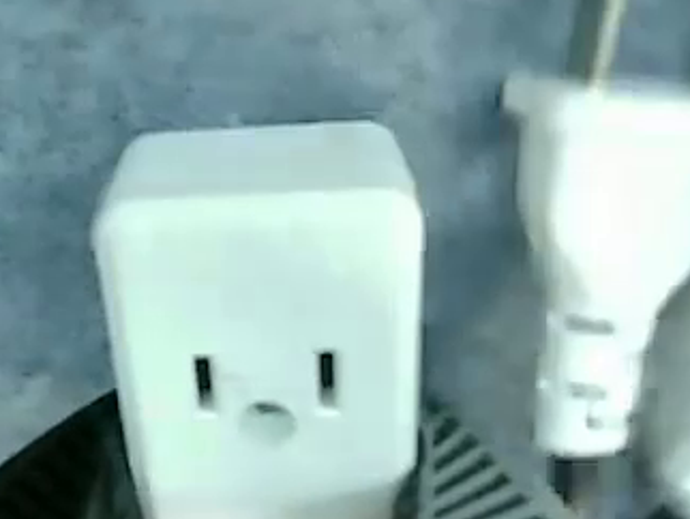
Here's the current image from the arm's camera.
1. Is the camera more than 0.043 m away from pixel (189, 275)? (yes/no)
yes
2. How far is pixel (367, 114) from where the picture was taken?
0.107 m from the camera.
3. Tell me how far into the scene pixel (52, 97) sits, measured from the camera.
Somewhere near 0.103 m.
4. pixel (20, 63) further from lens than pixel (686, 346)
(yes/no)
no
